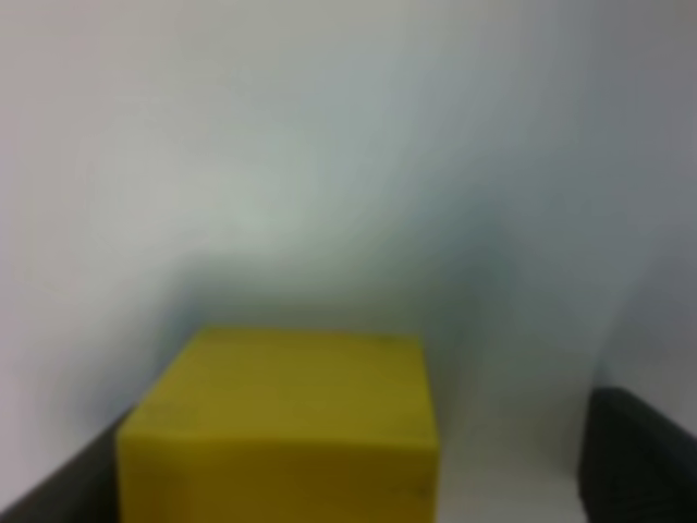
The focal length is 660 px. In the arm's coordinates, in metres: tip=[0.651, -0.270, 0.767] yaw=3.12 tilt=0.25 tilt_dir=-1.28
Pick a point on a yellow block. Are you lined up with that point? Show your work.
Yellow block: pixel (267, 425)
Where the gripper would land: (364, 427)
Offset right in the image ≈ -0.012 m
Offset up in the image ≈ 0.014 m
Image right, in the arm's axes = (cos(yaw), sin(yaw)) = (cos(3.12), sin(3.12)) = (-1.000, 0.022)
Image up, in the arm's axes = (-sin(yaw), cos(yaw)) = (-0.022, -1.000)
Move = offset right × image right + offset up × image up = -0.012 × (-1.000, 0.022) + 0.014 × (-0.022, -1.000) = (0.012, -0.014) m
Goal = tip + move = (0.651, -0.270) + (0.012, -0.014) = (0.663, -0.284) m
Distance to move = √(0.012² + (-0.014)²) = 0.018 m
Lined up (within 0.02 m)? 0.018 < 0.02, so yes
